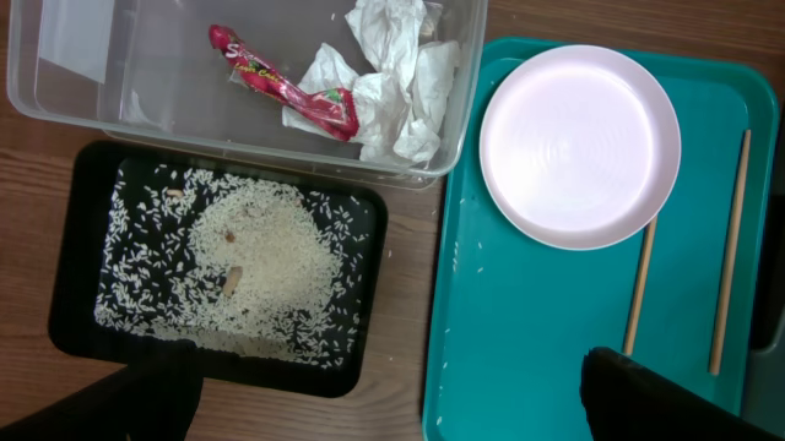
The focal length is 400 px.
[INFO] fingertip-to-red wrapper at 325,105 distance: 11 inches
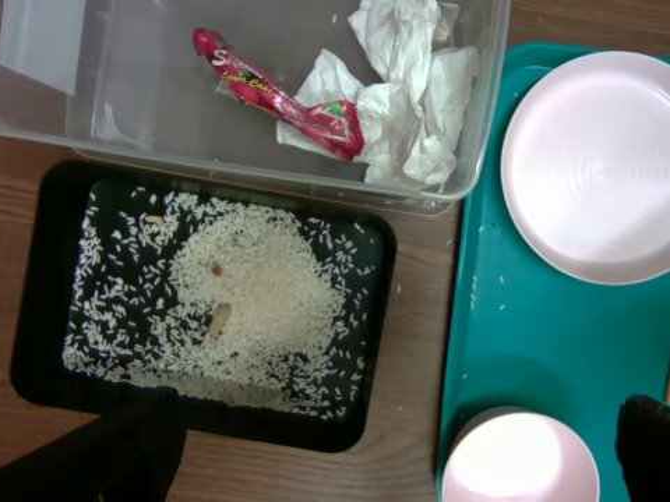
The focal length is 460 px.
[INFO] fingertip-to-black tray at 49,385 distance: 16 inches
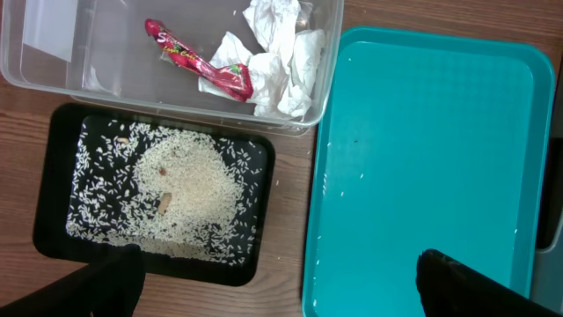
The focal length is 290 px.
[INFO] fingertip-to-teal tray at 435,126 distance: 14 inches
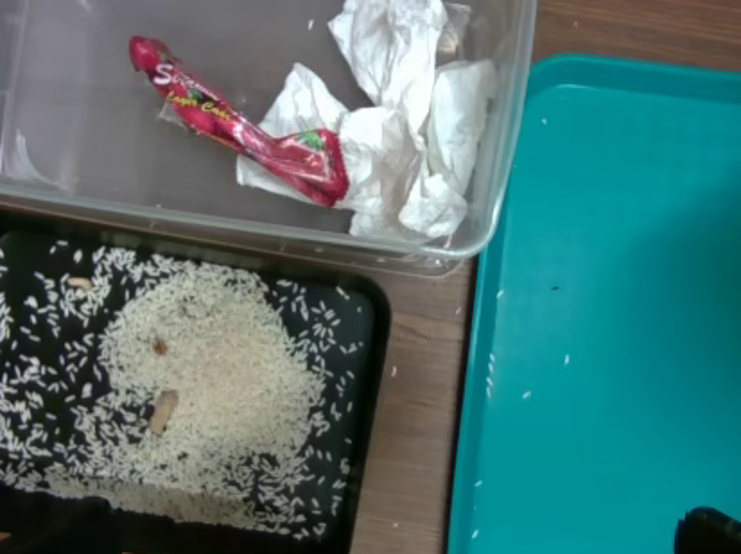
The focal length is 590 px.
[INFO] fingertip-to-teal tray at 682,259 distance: 14 inches
